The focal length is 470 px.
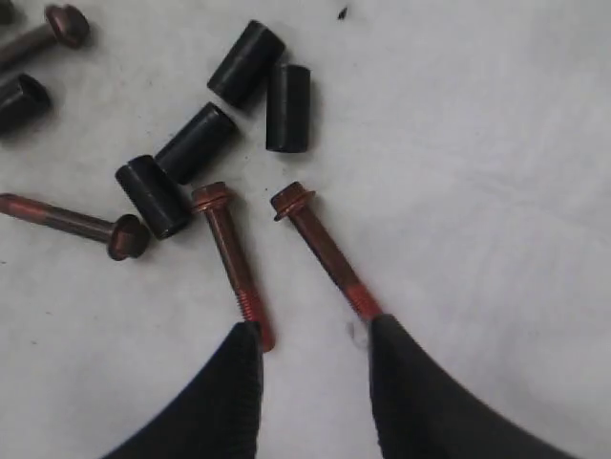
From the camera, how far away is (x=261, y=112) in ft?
0.653

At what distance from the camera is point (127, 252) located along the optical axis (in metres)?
0.198

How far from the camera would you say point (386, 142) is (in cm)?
19.3

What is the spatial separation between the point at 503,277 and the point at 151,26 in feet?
0.595

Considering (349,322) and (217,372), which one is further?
(349,322)

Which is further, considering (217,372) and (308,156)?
(308,156)

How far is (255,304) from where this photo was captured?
19.6 centimetres

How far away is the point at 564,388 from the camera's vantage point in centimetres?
18.9

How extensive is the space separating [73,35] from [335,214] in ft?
0.442

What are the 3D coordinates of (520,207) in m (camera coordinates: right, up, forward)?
(0.085, 0.001, 0.188)

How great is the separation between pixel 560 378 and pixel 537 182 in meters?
0.079

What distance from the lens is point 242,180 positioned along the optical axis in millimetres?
200

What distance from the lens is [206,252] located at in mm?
203

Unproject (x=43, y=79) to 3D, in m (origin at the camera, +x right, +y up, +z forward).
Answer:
(-0.117, 0.057, 0.209)

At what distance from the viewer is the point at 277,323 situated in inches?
7.92

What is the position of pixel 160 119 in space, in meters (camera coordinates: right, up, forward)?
(-0.063, 0.039, 0.203)

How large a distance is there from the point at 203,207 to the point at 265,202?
1.03 inches

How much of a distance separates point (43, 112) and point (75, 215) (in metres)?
0.049

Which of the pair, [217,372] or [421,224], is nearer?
[217,372]

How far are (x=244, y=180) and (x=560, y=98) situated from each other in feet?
0.429

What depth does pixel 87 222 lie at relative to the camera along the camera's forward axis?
20.0 centimetres
